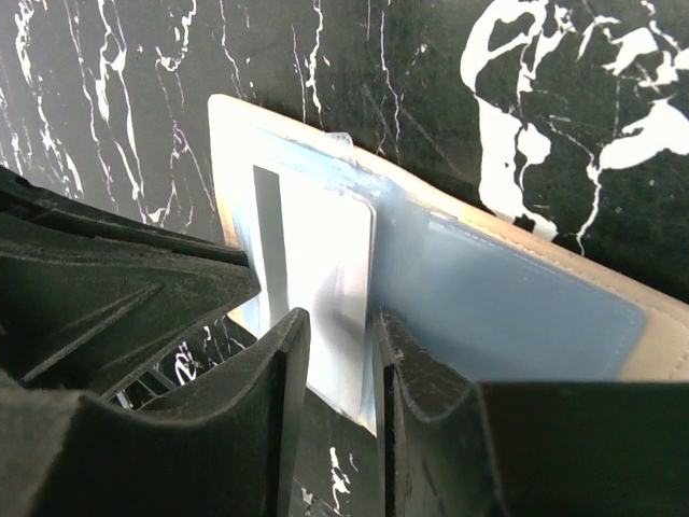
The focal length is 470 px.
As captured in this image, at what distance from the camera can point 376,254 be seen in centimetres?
13.9

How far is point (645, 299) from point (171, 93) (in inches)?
7.35

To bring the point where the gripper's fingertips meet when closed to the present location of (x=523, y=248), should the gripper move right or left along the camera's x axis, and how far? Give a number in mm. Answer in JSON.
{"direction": "right", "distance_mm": 44}

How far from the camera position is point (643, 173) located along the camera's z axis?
0.294 ft

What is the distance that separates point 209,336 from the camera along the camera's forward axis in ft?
0.841

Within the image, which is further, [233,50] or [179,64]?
[179,64]

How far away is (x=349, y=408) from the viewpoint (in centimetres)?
17.7

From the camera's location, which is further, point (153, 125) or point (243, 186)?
point (153, 125)

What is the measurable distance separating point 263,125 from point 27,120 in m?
0.275

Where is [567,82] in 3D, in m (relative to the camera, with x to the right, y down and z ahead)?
(0.046, -0.036, 0.094)

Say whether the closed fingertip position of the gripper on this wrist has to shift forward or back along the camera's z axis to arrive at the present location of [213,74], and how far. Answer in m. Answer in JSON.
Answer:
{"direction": "forward", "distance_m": 0.024}

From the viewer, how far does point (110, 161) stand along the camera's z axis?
0.266 meters

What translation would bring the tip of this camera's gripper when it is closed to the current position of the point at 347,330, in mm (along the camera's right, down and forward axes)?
(3, 5, 11)

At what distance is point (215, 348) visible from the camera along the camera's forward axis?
25.6cm

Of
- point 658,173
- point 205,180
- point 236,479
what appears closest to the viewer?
point 236,479

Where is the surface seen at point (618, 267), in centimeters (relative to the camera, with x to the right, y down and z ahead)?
(6.0, 0.2, 9.9)

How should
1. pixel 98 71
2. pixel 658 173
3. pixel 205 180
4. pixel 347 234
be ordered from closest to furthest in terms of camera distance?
pixel 658 173, pixel 347 234, pixel 205 180, pixel 98 71

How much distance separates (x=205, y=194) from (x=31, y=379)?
0.320 ft

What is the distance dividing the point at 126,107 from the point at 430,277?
0.597 feet

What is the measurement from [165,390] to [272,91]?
27.1cm

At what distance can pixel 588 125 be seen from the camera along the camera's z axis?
9.4 centimetres

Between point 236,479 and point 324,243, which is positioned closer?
point 236,479

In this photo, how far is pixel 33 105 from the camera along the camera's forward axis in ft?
1.048

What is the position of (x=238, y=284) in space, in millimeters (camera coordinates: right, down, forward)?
(-39, 10, 174)

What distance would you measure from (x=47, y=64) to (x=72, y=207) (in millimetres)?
170

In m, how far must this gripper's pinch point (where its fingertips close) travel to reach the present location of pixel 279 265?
0.036

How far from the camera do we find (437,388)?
80mm
